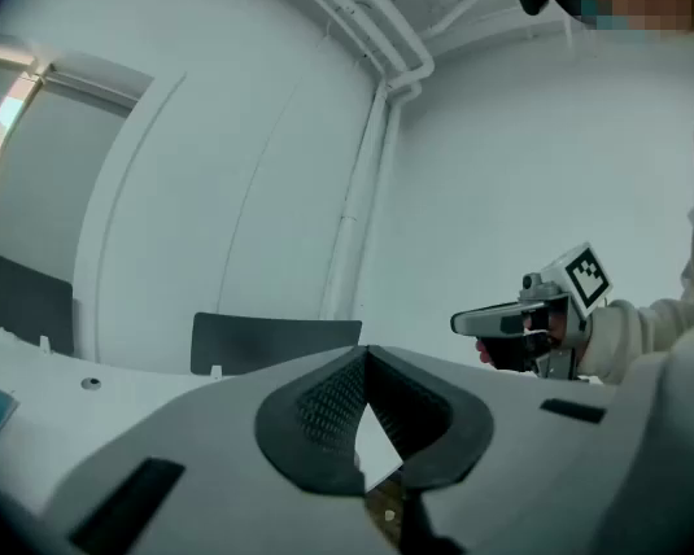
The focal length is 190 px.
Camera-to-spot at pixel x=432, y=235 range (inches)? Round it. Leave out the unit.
43
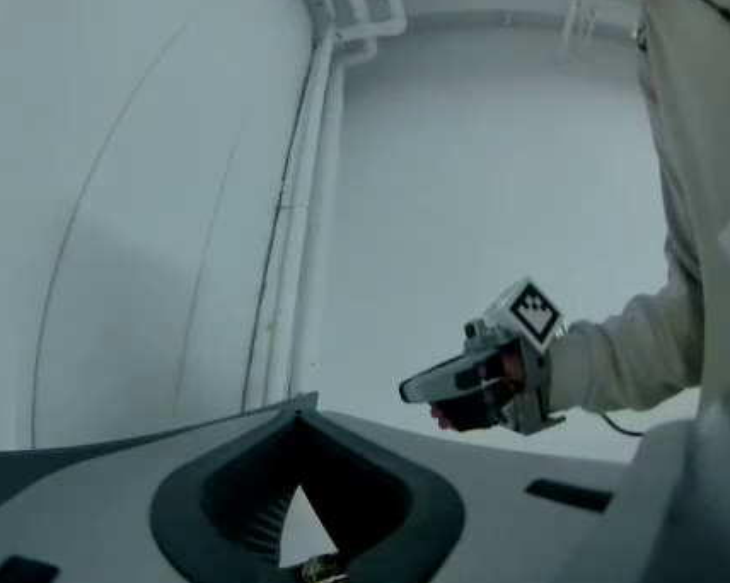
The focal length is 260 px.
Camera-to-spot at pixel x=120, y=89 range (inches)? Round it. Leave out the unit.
9
